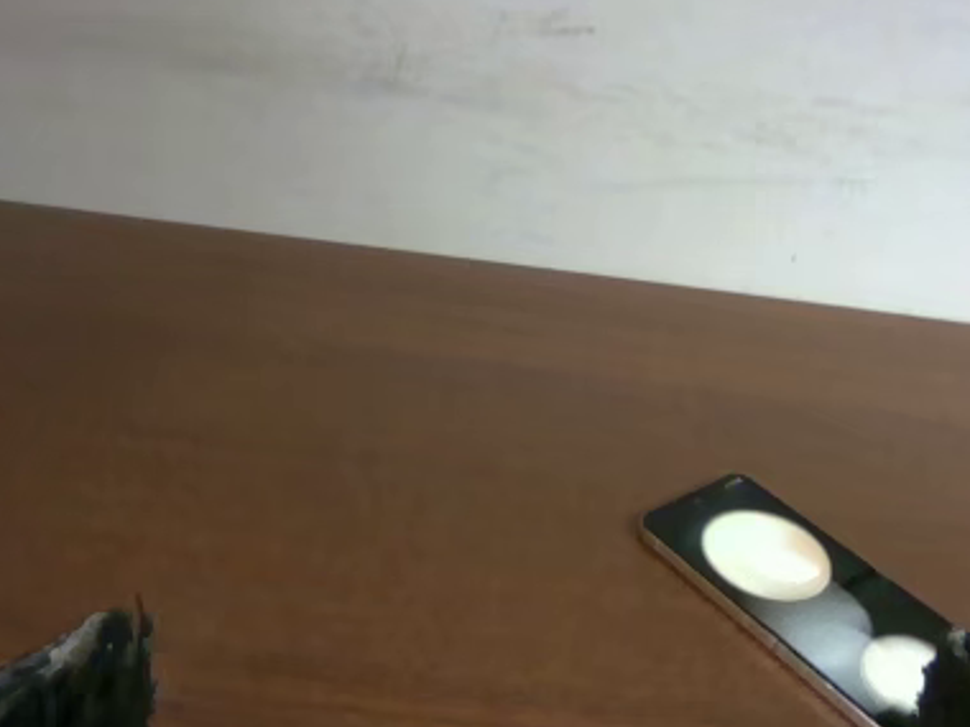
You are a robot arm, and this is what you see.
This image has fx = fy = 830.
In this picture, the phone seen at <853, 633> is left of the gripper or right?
right
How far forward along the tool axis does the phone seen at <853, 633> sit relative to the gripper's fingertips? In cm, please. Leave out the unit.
18.1
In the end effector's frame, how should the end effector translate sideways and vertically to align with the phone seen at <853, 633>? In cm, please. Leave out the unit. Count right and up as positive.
(12.1, -16.5)
